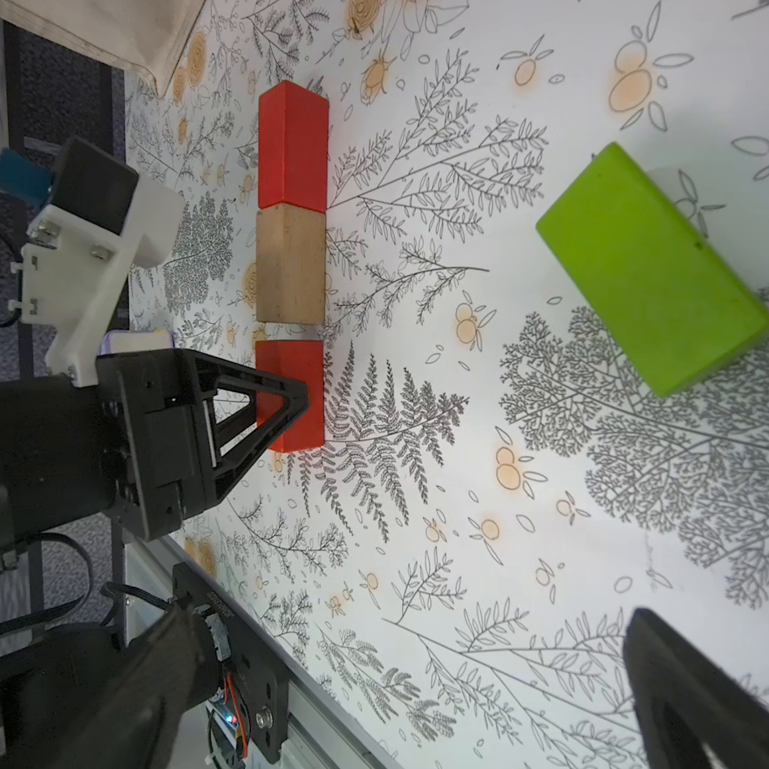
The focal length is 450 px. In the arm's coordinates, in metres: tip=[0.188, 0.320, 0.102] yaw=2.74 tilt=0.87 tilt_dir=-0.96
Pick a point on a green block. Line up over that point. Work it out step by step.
Green block: pixel (675, 307)
Spot straight below the gripper: (587, 522)
Gap right in the image ≈ 0.032 m
Gap up in the image ≈ 0.067 m
Image right, in the arm's axes = (cos(yaw), sin(yaw)) = (cos(2.74), sin(2.74)) = (-0.920, 0.391)
Image up, in the arm's axes = (-sin(yaw), cos(yaw)) = (-0.391, -0.920)
Move = gap right * image right + gap up * image up = 0.032 * (-0.920, 0.391) + 0.067 * (-0.391, -0.920) = (-0.056, -0.049) m
Goal = tip + move = (0.188, 0.320) + (-0.056, -0.049) = (0.132, 0.271) m
Length of the move = sqrt((-0.056)^2 + (-0.049)^2) = 0.074 m
Lined up before moving (within 0.02 m)? 0.074 >= 0.02, so no
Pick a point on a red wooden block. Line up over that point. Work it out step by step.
Red wooden block: pixel (291, 108)
Spot straight below the gripper: (587, 522)
Gap right in the image ≈ -0.152 m
Gap up in the image ≈ 0.179 m
Image right, in the arm's axes = (cos(yaw), sin(yaw)) = (cos(2.74), sin(2.74)) = (-0.920, 0.391)
Image up, in the arm's axes = (-sin(yaw), cos(yaw)) = (-0.391, -0.920)
Move = gap right * image right + gap up * image up = -0.152 * (-0.920, 0.391) + 0.179 * (-0.391, -0.920) = (0.070, -0.224) m
Goal = tip + move = (0.188, 0.320) + (0.070, -0.224) = (0.258, 0.096) m
Length of the move = sqrt(0.070^2 + (-0.224)^2) = 0.235 m
Lined up before moving (within 0.02 m)? 0.235 >= 0.02, so no
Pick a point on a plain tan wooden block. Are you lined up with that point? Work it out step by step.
Plain tan wooden block: pixel (291, 226)
Spot straight below the gripper: (587, 522)
Gap right in the image ≈ -0.155 m
Gap up in the image ≈ 0.121 m
Image right, in the arm's axes = (cos(yaw), sin(yaw)) = (cos(2.74), sin(2.74)) = (-0.920, 0.391)
Image up, in the arm's axes = (-sin(yaw), cos(yaw)) = (-0.391, -0.920)
Move = gap right * image right + gap up * image up = -0.155 * (-0.920, 0.391) + 0.121 * (-0.391, -0.920) = (0.095, -0.172) m
Goal = tip + move = (0.188, 0.320) + (0.095, -0.172) = (0.283, 0.148) m
Length of the move = sqrt(0.095^2 + (-0.172)^2) = 0.196 m
Lined up (within 0.02 m)? 0.196 >= 0.02, so no
